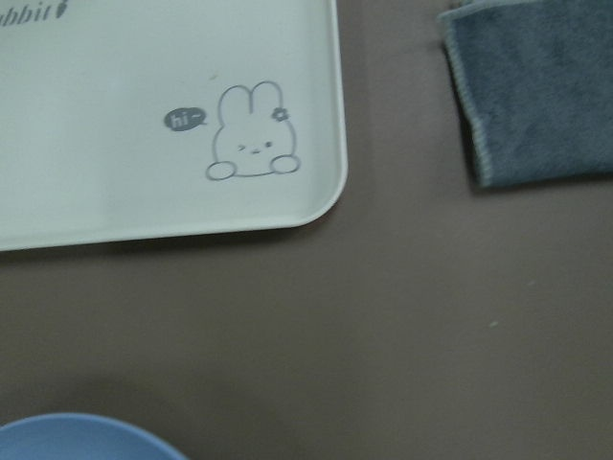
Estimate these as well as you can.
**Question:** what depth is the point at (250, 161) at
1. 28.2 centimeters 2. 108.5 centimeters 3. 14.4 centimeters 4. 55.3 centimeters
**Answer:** 1

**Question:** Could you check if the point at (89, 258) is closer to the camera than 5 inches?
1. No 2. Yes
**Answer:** 1

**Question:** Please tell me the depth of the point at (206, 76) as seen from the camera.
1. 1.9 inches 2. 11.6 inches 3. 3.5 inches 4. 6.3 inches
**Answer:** 2

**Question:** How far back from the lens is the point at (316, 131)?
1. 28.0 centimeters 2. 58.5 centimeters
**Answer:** 1

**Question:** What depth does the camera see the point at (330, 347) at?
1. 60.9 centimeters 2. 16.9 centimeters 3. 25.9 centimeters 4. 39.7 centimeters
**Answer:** 3

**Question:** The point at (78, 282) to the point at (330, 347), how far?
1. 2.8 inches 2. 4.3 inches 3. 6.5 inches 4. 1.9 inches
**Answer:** 3

